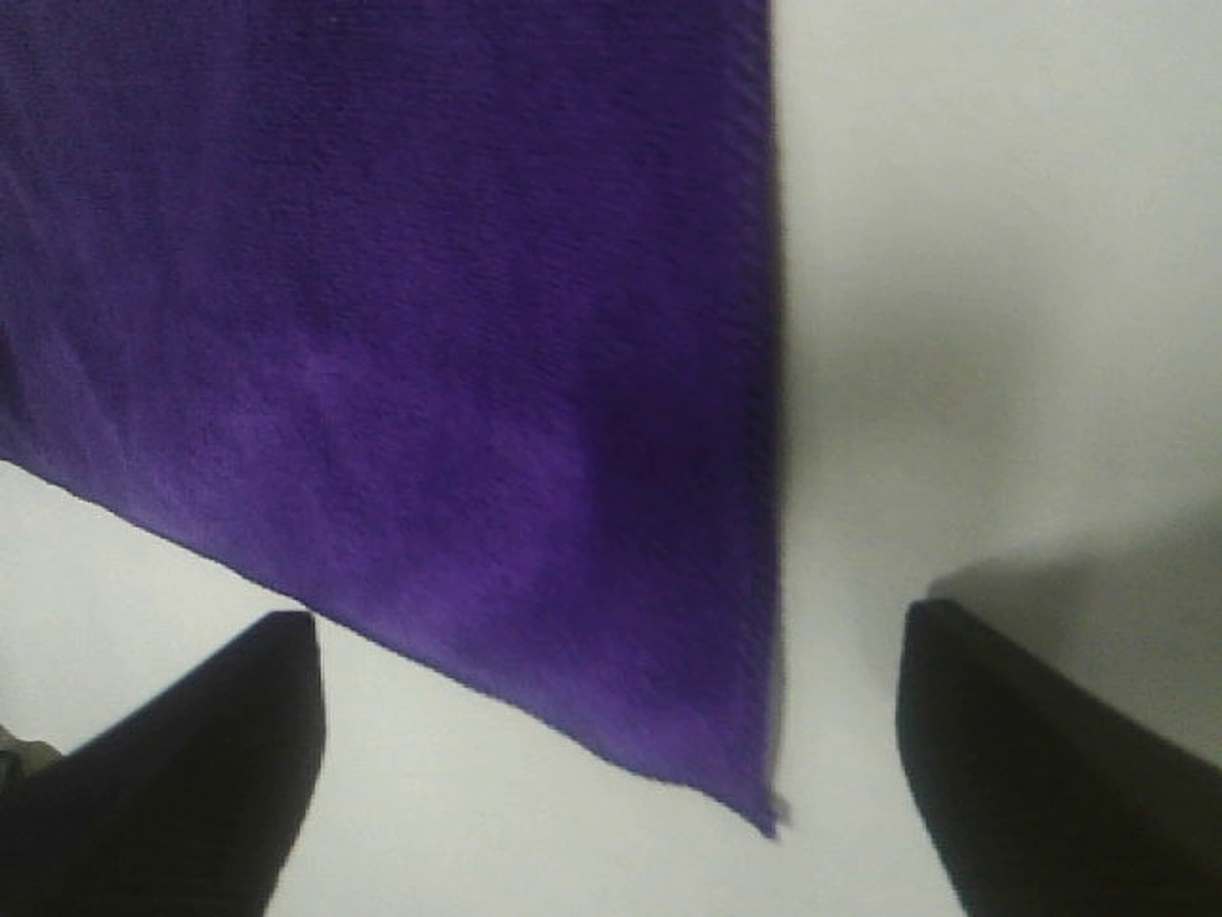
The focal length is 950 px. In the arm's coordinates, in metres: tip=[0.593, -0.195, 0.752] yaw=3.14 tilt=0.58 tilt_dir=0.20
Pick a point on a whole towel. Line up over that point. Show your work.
Whole towel: pixel (388, 287)
Spot straight below the gripper: (696, 580)
Gap right in the image ≈ -0.064 m
Gap up in the image ≈ 0.030 m
Image right, in the arm's axes = (cos(yaw), sin(yaw)) = (cos(3.14), sin(3.14)) = (-1.000, 0.002)
Image up, in the arm's axes = (-sin(yaw), cos(yaw)) = (-0.002, -1.000)
Move = gap right × image right + gap up × image up = -0.064 × (-1.000, 0.002) + 0.030 × (-0.002, -1.000) = (0.064, -0.030) m
New position = tip + move = (0.593, -0.195) + (0.064, -0.030) = (0.657, -0.225) m
Length of the move = √(0.064² + (-0.030)²) = 0.071 m
Already lined up (within 0.02 m)? 0.071 ≥ 0.02, so no
